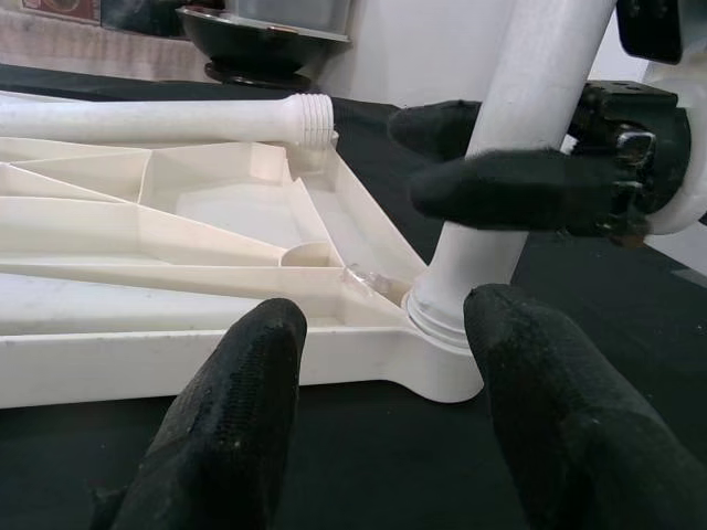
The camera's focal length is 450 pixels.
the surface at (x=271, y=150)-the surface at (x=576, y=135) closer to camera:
The surface at (x=576, y=135).
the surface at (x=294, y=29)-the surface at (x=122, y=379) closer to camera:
The surface at (x=122, y=379).
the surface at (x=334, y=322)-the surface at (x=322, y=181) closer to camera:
The surface at (x=334, y=322).
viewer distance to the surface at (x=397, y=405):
229 millimeters.
